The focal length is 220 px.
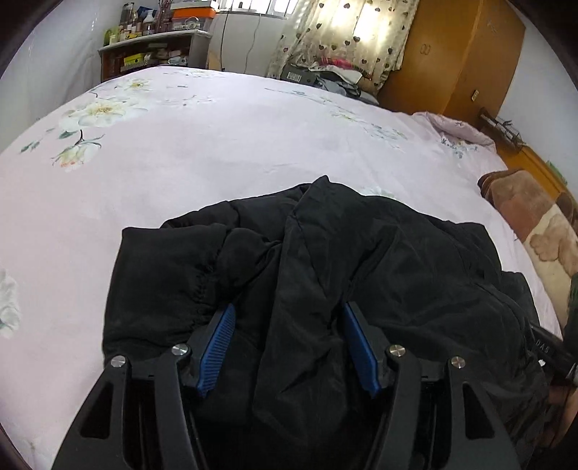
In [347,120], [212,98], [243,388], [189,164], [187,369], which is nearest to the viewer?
[187,369]

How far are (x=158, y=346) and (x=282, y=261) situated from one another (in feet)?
0.27

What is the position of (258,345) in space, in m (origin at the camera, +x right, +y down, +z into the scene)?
(-0.014, 0.050, 0.105)

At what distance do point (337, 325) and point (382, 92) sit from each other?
6.437ft

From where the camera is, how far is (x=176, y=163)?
0.678 feet

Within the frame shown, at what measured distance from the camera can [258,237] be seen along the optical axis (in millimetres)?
126

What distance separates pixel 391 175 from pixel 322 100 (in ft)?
1.36

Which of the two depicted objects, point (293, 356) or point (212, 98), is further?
point (212, 98)

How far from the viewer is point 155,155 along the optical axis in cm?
20.6

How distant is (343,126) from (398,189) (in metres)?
0.23

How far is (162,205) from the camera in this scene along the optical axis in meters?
0.17

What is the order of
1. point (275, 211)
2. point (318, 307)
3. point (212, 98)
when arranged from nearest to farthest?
point (318, 307), point (275, 211), point (212, 98)

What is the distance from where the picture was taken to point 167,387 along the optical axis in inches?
2.05

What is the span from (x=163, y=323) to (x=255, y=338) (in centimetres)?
4.9

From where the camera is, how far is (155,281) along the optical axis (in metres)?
0.10

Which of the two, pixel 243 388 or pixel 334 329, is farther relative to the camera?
pixel 334 329

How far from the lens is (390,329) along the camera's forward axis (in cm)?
11.0

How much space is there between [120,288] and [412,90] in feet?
5.75

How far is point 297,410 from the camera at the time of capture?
0.08 meters

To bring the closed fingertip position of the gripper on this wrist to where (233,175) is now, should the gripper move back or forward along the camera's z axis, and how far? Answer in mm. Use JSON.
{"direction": "forward", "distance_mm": 88}

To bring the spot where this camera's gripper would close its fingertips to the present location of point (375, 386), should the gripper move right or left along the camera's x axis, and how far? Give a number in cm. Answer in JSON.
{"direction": "right", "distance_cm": 3.1}

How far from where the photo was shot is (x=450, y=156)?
2.197 feet

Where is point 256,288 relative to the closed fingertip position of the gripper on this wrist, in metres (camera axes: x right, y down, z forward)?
(-0.015, -0.013, -0.013)

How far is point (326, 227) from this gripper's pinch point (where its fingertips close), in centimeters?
5.3

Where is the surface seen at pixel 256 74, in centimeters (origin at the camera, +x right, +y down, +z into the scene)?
(-22.1, -131.6, 130.5)

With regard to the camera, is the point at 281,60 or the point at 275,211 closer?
the point at 275,211

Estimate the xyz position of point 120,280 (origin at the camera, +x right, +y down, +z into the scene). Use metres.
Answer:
(-0.093, 0.018, 0.099)
